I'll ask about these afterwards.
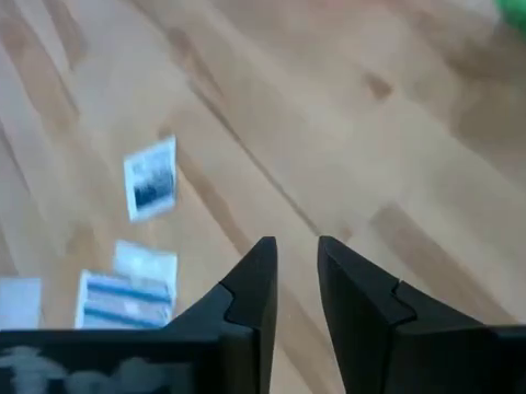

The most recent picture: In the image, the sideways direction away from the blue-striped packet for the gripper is right.
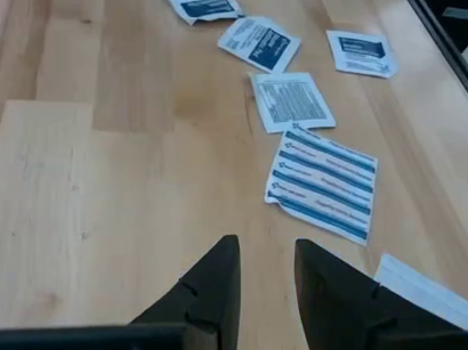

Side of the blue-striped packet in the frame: right.
